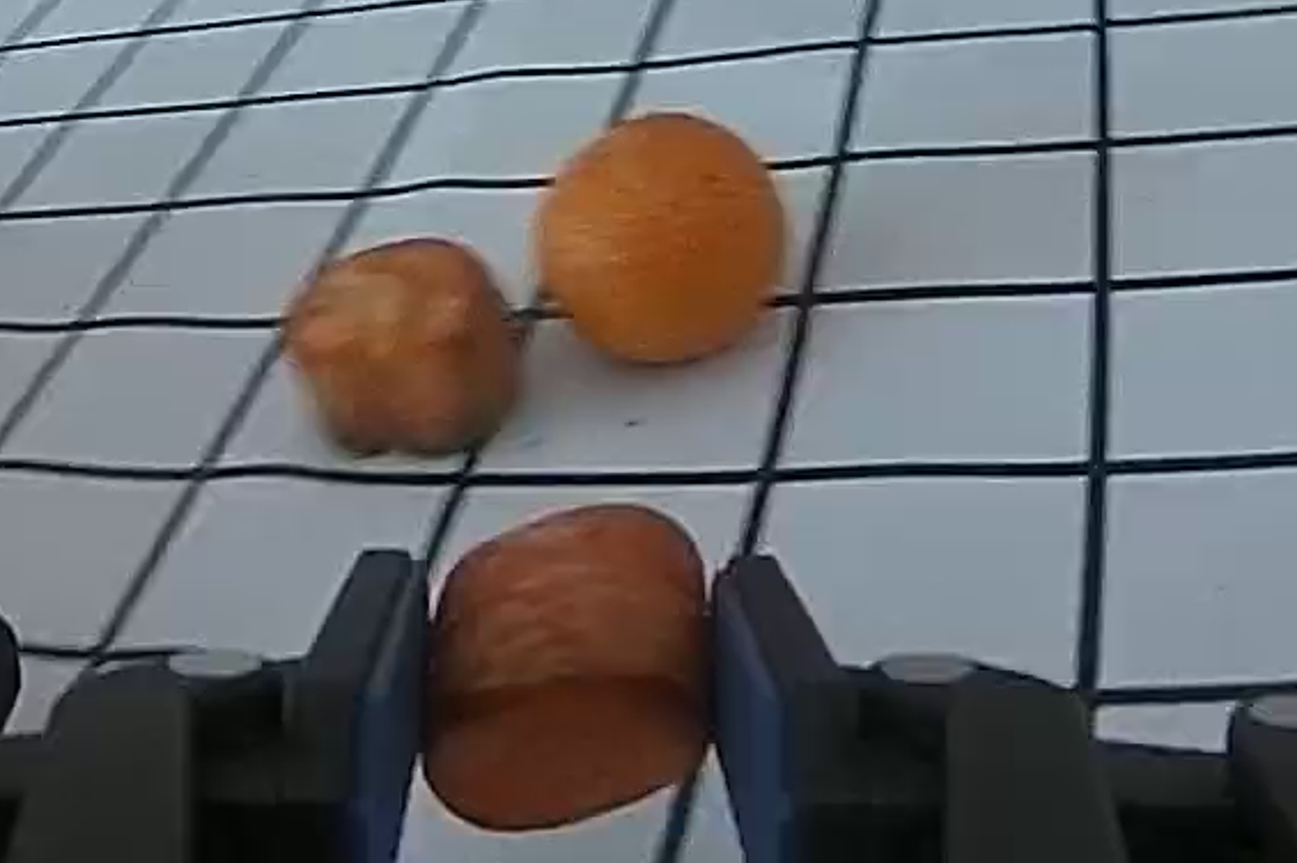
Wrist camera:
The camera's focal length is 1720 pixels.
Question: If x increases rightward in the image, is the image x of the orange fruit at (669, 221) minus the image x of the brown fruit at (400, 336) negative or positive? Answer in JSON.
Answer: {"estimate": "positive"}

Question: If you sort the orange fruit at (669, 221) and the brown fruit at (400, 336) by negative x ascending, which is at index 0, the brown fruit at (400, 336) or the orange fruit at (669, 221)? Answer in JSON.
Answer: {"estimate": "the orange fruit"}

